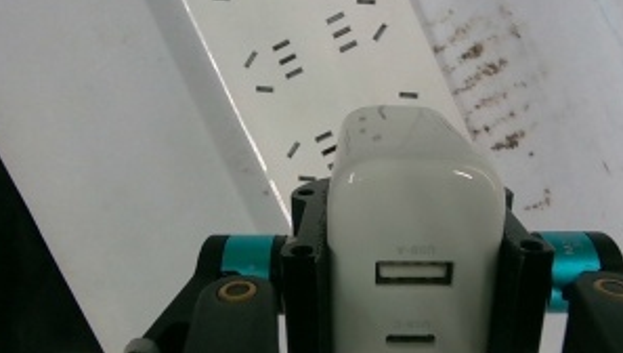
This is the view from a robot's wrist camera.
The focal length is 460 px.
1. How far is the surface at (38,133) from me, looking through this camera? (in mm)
245 mm or so.
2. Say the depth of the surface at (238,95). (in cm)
It's about 19.8 cm away.
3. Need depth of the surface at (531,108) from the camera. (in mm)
206 mm, roughly.
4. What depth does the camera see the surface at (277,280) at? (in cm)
I'd estimate 8.3 cm.
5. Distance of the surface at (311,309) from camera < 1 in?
No
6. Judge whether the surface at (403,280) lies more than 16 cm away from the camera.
No
